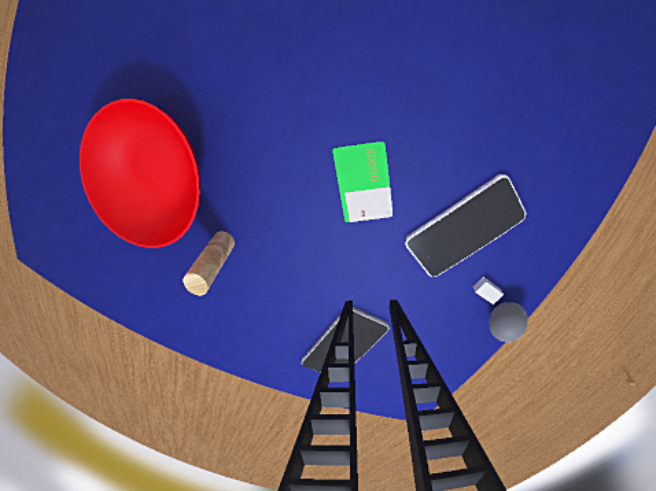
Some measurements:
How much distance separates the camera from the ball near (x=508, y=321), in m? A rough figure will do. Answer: 0.36
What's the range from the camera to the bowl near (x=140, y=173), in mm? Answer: 342
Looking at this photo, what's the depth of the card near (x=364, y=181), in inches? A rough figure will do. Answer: 13
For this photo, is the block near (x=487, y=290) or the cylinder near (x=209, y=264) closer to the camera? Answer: cylinder
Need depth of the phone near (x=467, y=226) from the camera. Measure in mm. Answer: 342
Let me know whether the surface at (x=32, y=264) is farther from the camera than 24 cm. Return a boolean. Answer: True
